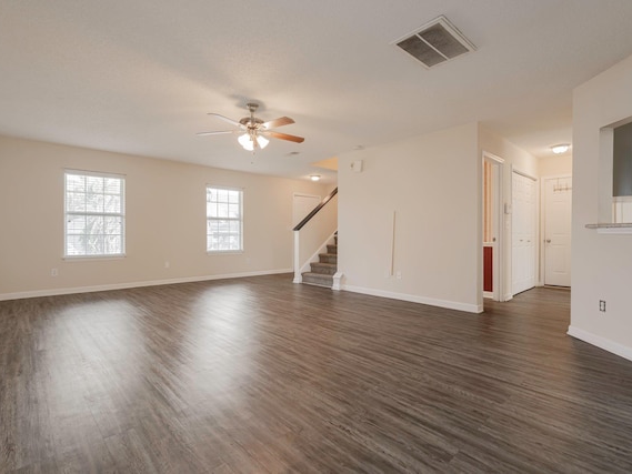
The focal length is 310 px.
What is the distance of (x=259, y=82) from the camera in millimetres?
3205

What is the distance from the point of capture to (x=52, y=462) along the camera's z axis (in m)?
1.50

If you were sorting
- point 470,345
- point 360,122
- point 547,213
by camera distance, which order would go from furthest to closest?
point 547,213, point 360,122, point 470,345

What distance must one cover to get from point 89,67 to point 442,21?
3.13m

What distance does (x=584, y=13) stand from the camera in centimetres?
214

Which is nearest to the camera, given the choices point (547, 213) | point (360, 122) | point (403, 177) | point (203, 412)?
point (203, 412)

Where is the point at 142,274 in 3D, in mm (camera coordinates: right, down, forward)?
(-3592, 786, 6524)

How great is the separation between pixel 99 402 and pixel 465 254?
14.1ft

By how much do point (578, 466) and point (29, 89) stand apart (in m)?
5.44

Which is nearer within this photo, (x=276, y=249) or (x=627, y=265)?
(x=627, y=265)

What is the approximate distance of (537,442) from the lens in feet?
5.23

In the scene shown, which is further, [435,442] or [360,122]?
[360,122]

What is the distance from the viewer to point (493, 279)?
200 inches

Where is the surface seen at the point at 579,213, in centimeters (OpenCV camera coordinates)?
(274, -24, 317)

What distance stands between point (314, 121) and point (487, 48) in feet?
7.54

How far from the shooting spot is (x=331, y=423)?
5.85 ft

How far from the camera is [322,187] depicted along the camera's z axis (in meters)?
9.97

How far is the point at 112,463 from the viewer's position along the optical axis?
58.4 inches

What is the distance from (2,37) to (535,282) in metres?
8.35

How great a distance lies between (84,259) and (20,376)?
4.06 meters

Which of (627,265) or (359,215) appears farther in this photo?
(359,215)

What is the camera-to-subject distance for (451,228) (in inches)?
177

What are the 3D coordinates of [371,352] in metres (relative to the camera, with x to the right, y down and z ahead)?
(0.52, 1.07, 2.86)
